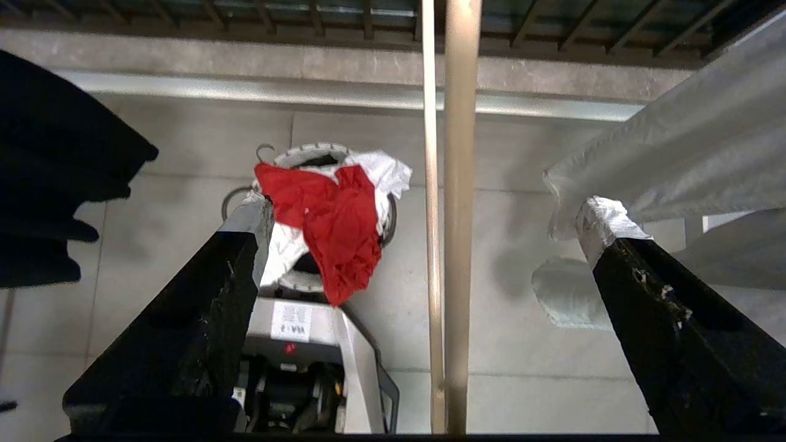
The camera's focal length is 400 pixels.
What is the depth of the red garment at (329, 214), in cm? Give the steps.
Physical size ~ 19.1 cm
Opposite edges: (303, 231), (373, 187)
Size in the image = sqrt((373 - 303)**2 + (231 - 187)**2) = 83 px
Depth = focal length * physical size / size in the image = 400 * 19.1 / 83 = 92.0 cm
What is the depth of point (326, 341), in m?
1.045
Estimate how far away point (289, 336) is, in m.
1.047
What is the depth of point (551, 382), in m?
1.262
